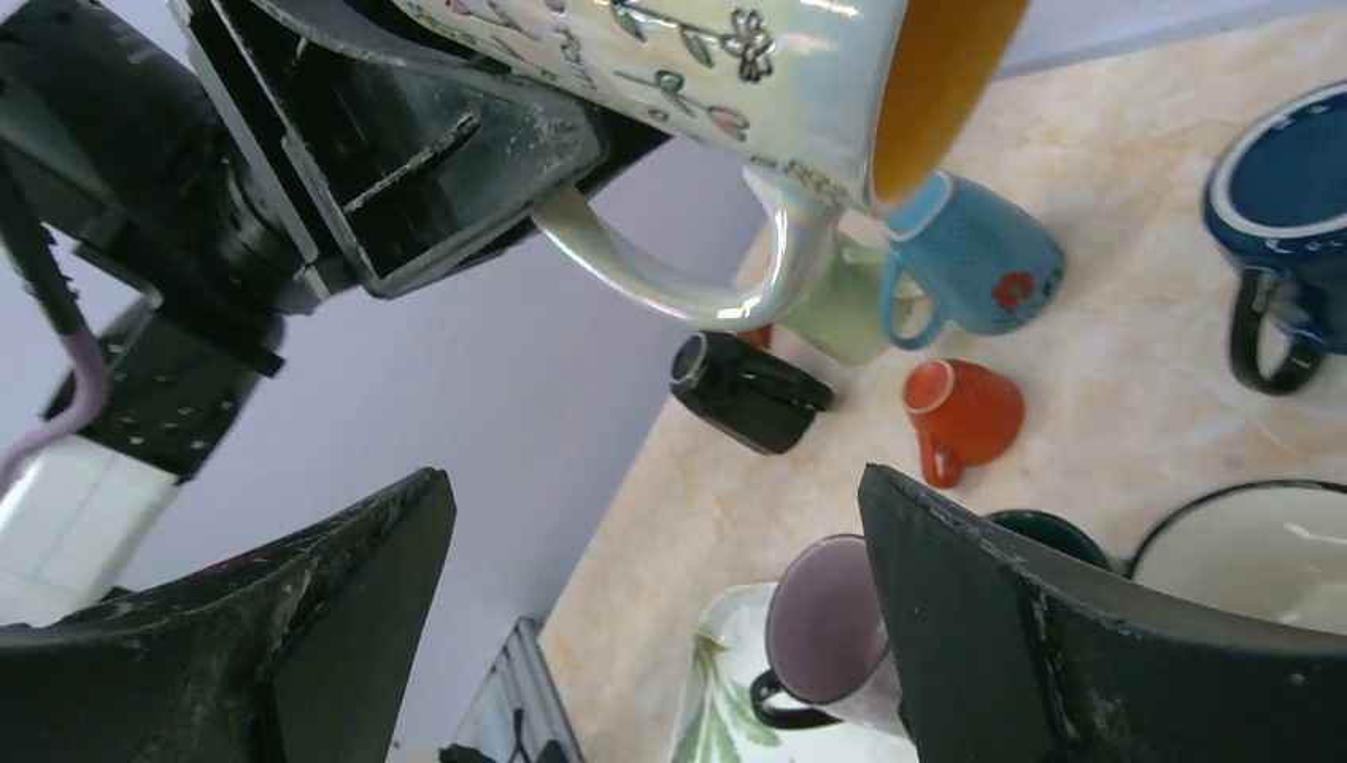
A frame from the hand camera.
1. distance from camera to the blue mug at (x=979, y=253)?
41.8 centimetres.
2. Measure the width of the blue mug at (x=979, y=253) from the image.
11.1 centimetres.
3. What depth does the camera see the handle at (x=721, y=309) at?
15.5 centimetres.
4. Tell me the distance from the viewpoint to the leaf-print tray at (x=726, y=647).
53.6 centimetres.
